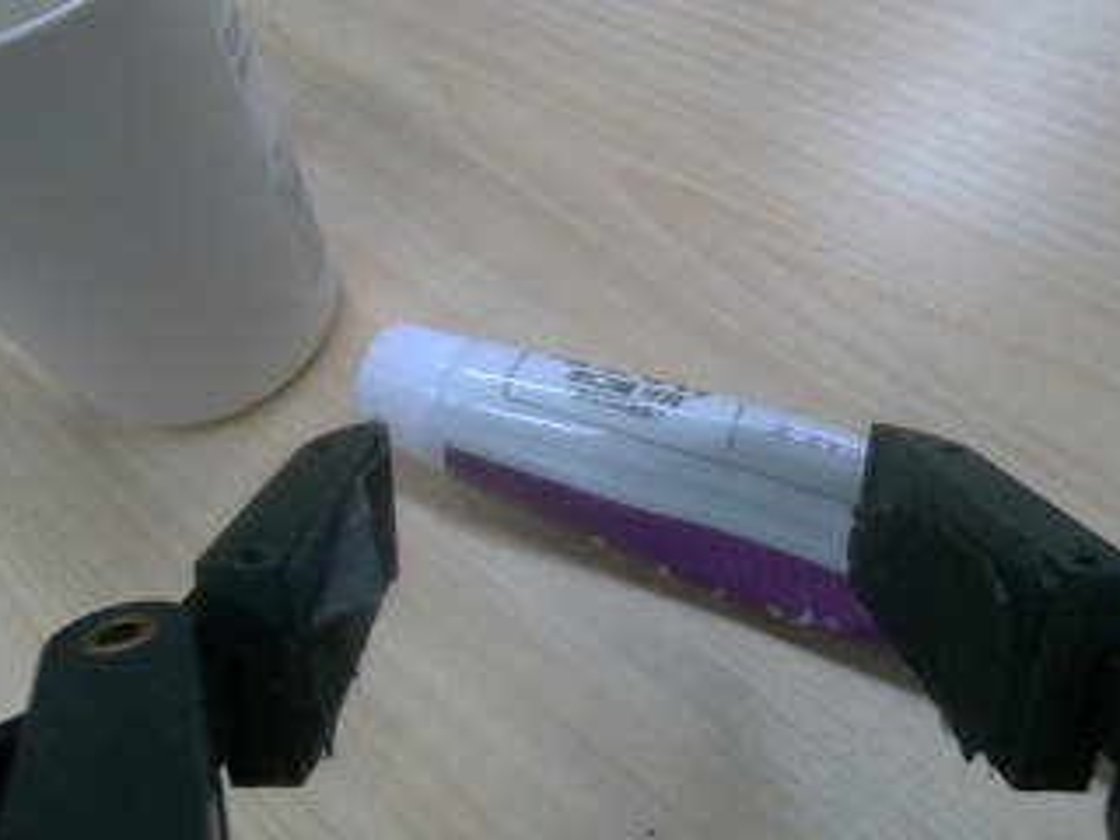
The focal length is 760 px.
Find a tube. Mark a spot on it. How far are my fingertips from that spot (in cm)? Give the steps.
Where the fingertips would meet: at (615, 463), depth ≈ 11.2 cm
Tube: at (708, 481), depth ≈ 14.1 cm
Forward = object depth - fingertip depth = 14.1 - 11.2 = 2.9 cm
Right of the fingertips ≈ 2.0 cm
Down from the fingertips ≈ 0.5 cm
Total distance = √(forward² + right² + down²) = √(2.9² + 2.0² + 0.5²) = 3.6 cm
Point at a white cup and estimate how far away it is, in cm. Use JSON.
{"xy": [54, 141], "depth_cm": 11.1}
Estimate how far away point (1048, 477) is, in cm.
16.7
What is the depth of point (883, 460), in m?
0.10
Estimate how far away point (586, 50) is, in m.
0.25
